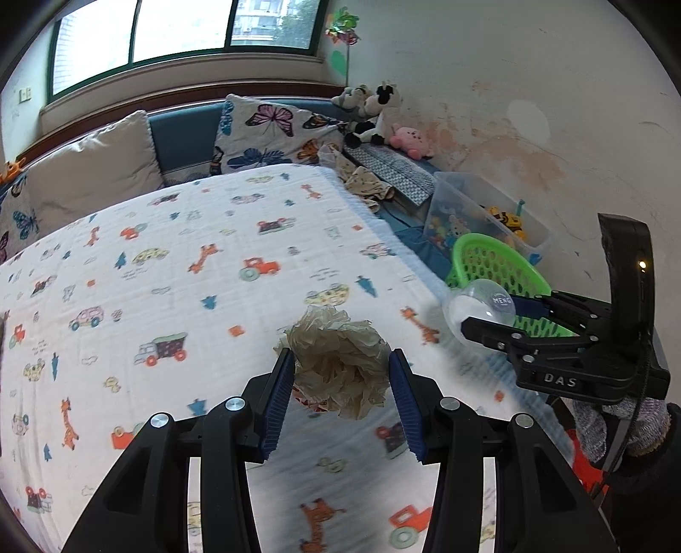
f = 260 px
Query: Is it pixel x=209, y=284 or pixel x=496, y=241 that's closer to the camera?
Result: Pixel x=209, y=284
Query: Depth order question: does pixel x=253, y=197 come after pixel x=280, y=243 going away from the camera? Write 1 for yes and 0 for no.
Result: 1
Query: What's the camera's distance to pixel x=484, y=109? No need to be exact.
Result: 76 centimeters
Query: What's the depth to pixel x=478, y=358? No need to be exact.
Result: 25 centimeters
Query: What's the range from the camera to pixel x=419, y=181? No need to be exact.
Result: 96 centimeters
